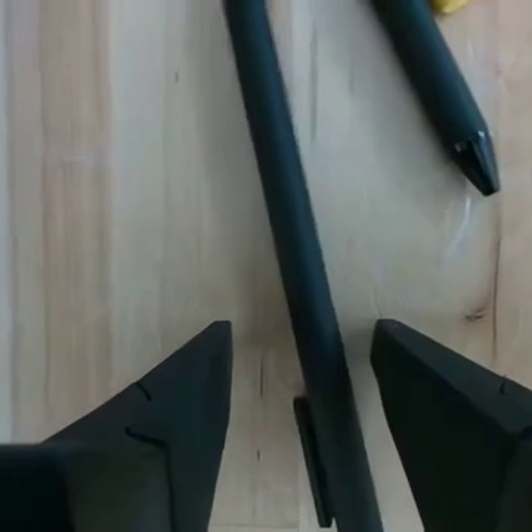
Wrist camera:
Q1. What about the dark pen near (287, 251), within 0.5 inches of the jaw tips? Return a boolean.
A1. false

